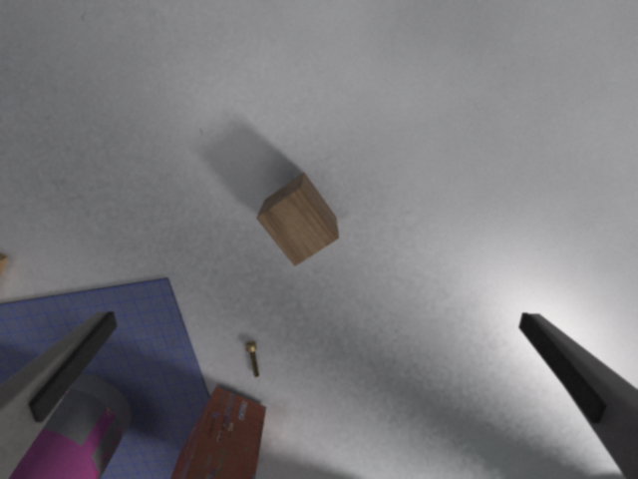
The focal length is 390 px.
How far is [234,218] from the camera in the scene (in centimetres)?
23.4

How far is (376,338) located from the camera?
266 mm

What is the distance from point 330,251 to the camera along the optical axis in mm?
242

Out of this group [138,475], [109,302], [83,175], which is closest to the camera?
[83,175]

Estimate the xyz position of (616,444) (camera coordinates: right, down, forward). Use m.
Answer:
(0.056, 0.038, 0.074)

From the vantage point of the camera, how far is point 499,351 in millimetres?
270

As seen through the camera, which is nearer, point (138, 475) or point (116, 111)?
point (116, 111)

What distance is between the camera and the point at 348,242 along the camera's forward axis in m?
0.240

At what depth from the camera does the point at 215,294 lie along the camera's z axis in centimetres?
25.3

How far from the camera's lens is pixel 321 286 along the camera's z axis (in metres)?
0.251

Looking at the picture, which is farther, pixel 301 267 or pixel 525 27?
pixel 301 267

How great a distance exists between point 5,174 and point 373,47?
0.707ft

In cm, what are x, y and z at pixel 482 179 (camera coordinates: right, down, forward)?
(9.4, -3.4, 22.5)

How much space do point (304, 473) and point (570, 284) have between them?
0.790 ft

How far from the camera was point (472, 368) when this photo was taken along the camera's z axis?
0.902ft

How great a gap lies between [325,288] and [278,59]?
13.5cm

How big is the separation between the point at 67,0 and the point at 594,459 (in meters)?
0.459
